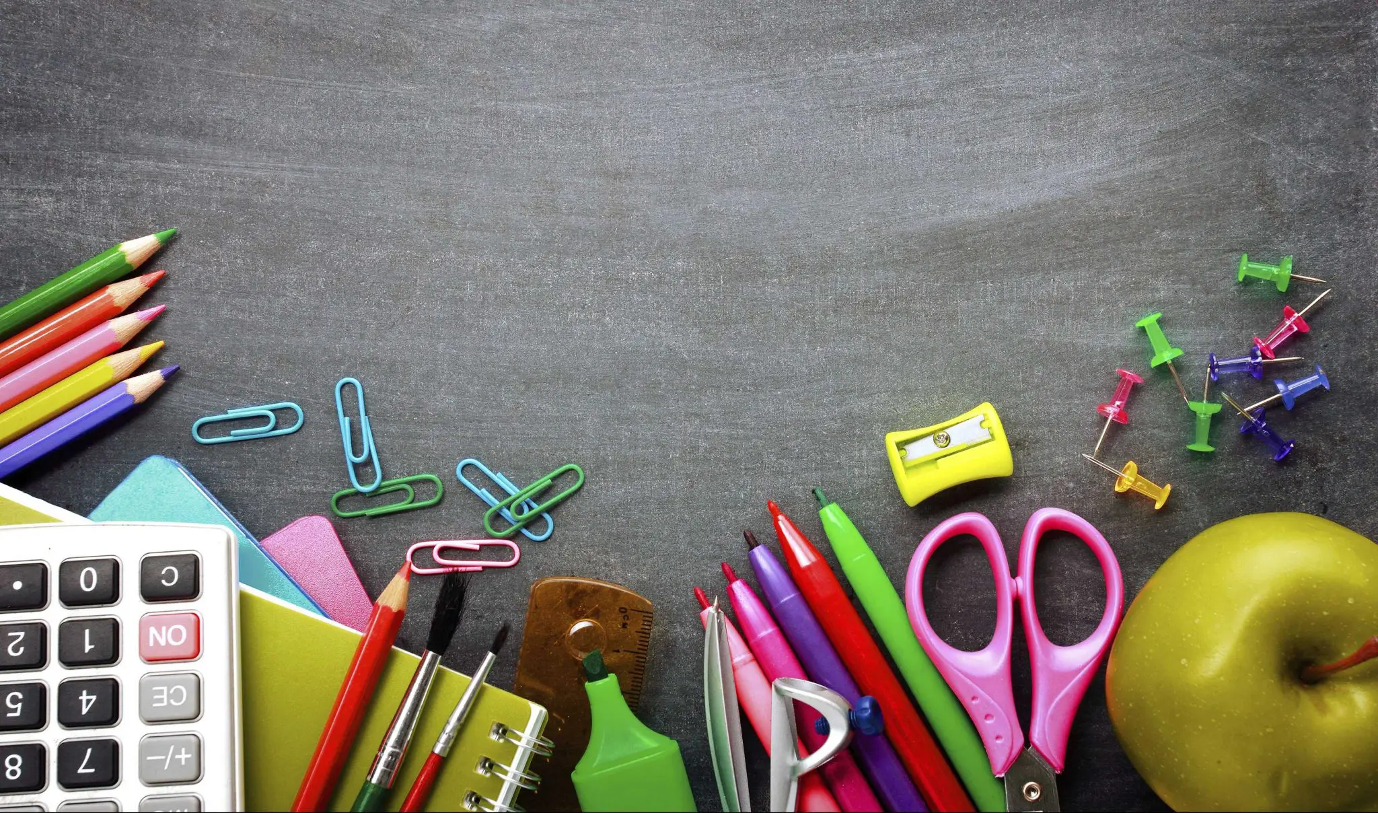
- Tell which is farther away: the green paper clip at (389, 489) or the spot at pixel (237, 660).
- the green paper clip at (389, 489)
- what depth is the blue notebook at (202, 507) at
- 27.6 centimeters
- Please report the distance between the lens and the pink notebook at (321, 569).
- 28.1 centimeters
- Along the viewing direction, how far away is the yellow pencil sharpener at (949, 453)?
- 28.1 centimeters
